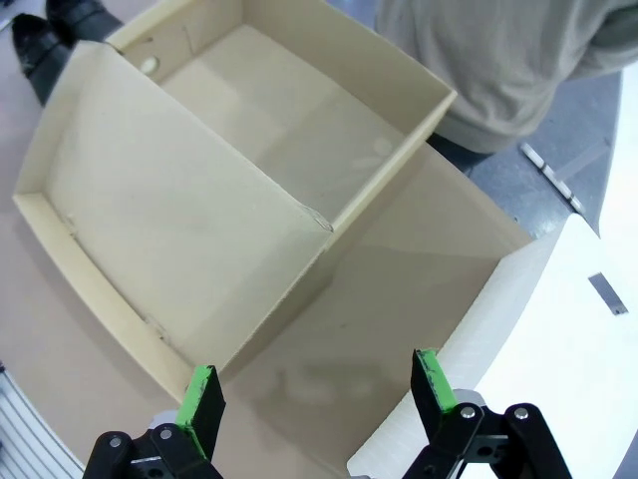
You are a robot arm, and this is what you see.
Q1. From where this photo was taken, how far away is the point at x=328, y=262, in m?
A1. 0.382 meters

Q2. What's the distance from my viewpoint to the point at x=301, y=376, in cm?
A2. 35.9 centimeters

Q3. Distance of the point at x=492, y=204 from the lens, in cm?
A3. 38.7 centimeters

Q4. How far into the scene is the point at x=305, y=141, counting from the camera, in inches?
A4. 16.2 inches

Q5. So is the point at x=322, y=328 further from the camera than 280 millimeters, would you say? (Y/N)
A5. Y

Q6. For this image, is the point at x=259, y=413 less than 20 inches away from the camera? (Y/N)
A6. Y

